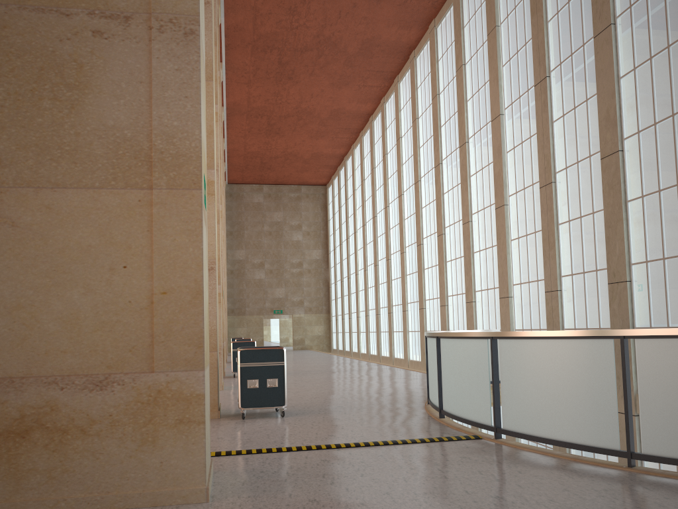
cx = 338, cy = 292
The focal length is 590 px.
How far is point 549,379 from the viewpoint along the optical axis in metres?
8.51

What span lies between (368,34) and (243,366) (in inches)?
938

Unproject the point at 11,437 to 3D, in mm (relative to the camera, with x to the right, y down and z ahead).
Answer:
(-3468, 1532, 6206)

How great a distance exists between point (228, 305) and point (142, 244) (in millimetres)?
53957

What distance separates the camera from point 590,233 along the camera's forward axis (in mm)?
17180

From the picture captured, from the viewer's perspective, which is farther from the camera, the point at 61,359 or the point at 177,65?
the point at 177,65

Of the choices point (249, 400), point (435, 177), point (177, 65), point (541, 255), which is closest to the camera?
point (177, 65)

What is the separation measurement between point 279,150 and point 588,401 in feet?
148

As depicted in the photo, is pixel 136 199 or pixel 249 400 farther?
pixel 249 400

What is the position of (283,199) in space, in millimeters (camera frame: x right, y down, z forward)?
(-5810, -9847, 61573)

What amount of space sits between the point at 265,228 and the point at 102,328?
181ft

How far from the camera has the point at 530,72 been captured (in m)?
20.5

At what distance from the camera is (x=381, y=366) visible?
30.0 metres

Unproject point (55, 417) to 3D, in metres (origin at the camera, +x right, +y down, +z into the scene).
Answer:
(-3.04, 1.34, 6.30)

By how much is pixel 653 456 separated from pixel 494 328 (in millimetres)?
16495

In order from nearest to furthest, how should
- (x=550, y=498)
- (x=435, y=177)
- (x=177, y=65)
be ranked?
1. (x=550, y=498)
2. (x=177, y=65)
3. (x=435, y=177)

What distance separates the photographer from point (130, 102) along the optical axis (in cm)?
670

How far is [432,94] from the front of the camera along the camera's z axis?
29764 millimetres

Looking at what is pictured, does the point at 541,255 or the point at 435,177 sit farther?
the point at 435,177

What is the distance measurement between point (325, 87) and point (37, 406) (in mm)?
34208

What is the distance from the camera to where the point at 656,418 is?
722 cm

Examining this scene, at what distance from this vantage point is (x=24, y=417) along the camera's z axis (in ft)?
20.5

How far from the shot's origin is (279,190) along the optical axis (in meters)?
61.4
